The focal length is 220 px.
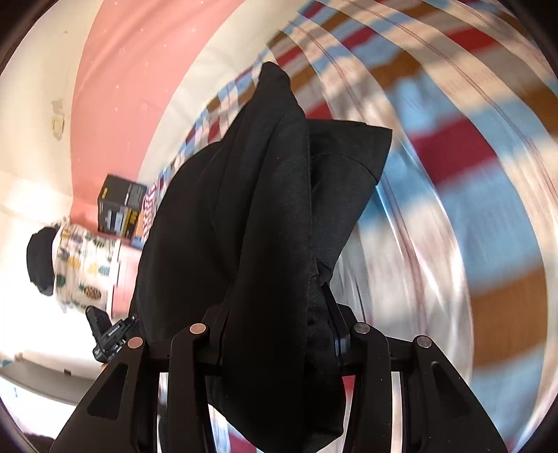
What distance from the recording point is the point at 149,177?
946 millimetres

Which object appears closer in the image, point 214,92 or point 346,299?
point 346,299

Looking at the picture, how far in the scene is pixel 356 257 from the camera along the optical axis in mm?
181

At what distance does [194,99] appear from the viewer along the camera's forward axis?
61.8 centimetres

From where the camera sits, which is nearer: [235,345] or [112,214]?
[235,345]

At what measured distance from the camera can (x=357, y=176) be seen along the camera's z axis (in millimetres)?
135

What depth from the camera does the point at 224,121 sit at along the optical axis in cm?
51.2

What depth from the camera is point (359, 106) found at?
214 millimetres

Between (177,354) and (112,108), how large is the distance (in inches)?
37.56

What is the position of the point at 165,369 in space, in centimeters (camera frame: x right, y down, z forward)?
(-4.4, 5.3, 6.4)

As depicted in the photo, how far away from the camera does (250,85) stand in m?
0.46

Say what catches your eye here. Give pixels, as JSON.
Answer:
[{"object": "black garment", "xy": [265, 216]}]

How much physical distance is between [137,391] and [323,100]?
0.35 m

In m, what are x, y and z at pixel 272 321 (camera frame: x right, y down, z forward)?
(-0.002, 0.033, 0.079)

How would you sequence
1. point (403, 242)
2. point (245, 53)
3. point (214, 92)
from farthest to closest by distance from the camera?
point (214, 92) > point (245, 53) > point (403, 242)

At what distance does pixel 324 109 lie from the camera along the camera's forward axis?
0.26 m

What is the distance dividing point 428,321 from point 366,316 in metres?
0.05

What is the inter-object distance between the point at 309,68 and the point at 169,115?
1.977 feet
